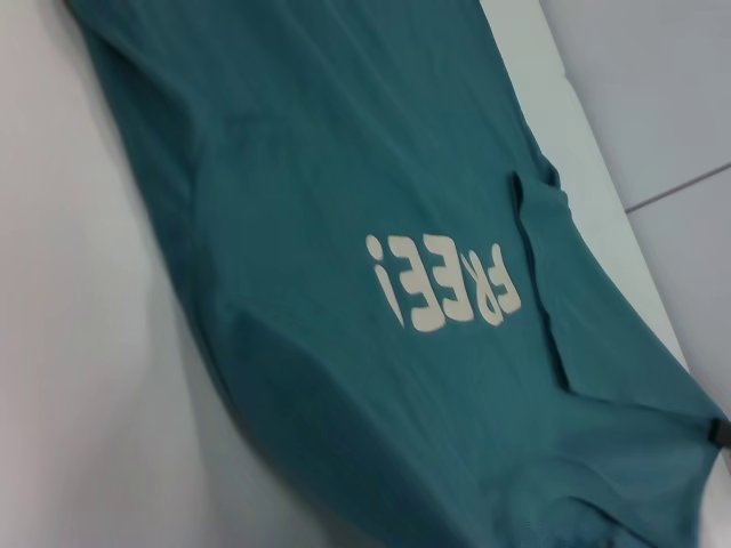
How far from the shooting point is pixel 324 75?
0.371 m

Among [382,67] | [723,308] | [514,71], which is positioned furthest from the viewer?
[723,308]

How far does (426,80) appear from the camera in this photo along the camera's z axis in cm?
49.2

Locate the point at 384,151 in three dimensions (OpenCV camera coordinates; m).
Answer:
(0.015, -0.072, 0.390)

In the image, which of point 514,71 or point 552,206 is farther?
point 514,71

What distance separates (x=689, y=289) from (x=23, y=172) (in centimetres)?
80.1

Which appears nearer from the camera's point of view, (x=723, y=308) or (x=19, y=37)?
(x=19, y=37)

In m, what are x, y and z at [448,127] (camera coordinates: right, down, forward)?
(0.064, -0.107, 0.493)

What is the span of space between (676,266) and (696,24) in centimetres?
28.9

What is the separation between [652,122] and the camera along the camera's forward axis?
866 mm

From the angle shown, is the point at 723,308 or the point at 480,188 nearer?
the point at 480,188

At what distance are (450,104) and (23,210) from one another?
0.358 metres

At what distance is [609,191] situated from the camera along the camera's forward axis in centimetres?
85.7

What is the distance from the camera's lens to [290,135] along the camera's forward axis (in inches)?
13.02

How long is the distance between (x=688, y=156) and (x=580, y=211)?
0.740ft

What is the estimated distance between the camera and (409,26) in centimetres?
50.3

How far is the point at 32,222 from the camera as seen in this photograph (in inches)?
8.52

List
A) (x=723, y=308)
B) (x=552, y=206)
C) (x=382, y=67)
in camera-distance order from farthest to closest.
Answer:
(x=723, y=308) > (x=552, y=206) > (x=382, y=67)

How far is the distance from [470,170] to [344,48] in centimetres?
14.0

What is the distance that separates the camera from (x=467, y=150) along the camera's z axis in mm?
507

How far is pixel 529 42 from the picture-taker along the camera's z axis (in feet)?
2.675

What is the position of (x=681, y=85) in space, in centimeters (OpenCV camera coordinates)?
(38.9, -23.4, 84.6)

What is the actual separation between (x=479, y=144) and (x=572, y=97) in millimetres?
433
